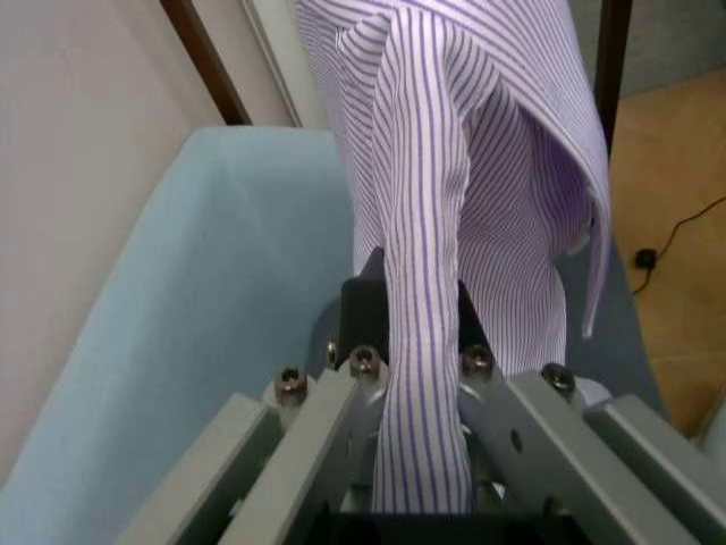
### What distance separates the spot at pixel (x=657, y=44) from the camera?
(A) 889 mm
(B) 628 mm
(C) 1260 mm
(C)

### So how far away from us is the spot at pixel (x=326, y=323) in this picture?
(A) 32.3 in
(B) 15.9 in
(A)

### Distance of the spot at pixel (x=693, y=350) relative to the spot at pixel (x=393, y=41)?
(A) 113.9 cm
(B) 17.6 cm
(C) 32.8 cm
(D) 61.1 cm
(A)

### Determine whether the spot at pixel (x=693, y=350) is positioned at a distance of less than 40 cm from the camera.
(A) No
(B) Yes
(A)

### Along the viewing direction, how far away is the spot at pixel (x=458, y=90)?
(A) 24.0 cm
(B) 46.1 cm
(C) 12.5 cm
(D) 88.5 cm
(C)

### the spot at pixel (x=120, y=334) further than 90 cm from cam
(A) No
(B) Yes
(A)

